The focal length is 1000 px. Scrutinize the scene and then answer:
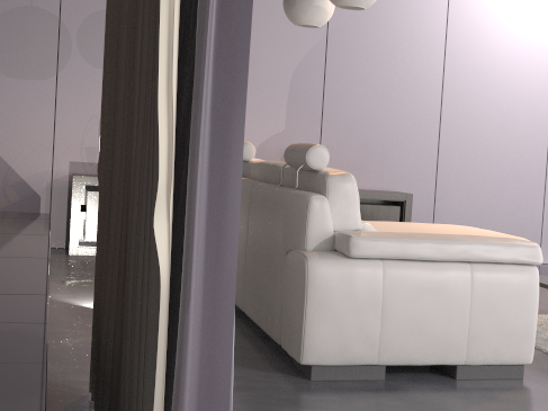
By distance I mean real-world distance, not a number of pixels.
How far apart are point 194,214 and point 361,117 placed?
6.15m

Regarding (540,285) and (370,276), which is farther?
(540,285)

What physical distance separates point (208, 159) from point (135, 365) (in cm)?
42

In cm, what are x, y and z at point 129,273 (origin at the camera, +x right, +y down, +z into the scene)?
(-26, 12, 183)

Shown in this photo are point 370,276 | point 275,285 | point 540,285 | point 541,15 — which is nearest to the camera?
point 370,276

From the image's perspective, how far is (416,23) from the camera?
314 inches

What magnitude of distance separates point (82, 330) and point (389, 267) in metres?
1.48

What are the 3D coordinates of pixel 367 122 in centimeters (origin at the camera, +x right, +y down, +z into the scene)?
(75, -67, 795)

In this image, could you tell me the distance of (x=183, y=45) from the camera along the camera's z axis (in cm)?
227

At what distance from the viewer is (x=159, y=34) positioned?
58.5 inches

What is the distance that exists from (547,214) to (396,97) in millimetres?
1680

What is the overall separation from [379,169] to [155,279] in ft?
21.6

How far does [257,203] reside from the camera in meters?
4.43

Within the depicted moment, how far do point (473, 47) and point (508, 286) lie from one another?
4.73 m

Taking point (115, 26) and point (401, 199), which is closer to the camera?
point (115, 26)

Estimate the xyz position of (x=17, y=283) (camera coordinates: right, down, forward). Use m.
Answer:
(-0.89, 0.27, 3.58)

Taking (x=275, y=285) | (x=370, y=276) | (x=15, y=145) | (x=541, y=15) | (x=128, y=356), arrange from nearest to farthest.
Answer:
(x=128, y=356) → (x=370, y=276) → (x=275, y=285) → (x=15, y=145) → (x=541, y=15)

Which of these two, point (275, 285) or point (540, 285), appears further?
point (540, 285)

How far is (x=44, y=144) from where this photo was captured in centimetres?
744

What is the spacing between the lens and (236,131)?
75.1 inches

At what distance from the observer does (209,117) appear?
1.91m

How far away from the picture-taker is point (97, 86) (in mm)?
7492

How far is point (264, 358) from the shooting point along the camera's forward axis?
3.95m
